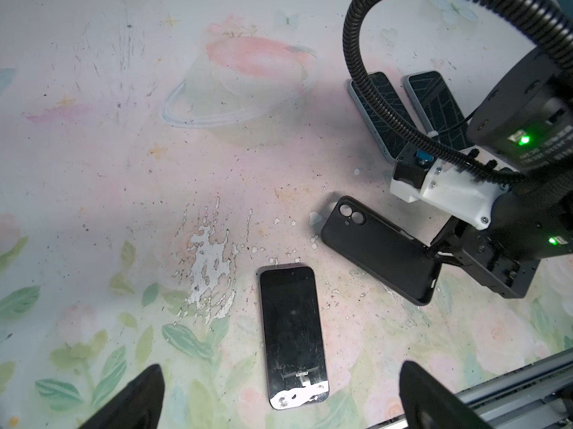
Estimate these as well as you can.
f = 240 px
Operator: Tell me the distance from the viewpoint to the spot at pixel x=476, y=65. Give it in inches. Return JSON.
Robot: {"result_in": 19.8}
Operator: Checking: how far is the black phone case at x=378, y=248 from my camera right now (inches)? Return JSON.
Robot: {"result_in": 12.5}
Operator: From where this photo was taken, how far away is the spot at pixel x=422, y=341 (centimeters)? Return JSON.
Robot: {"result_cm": 31.2}
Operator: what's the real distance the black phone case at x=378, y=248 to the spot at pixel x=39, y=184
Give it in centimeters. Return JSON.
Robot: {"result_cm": 43.2}
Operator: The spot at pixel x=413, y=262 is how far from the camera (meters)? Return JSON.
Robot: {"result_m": 0.316}
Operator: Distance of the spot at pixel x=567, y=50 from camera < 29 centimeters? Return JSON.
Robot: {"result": true}
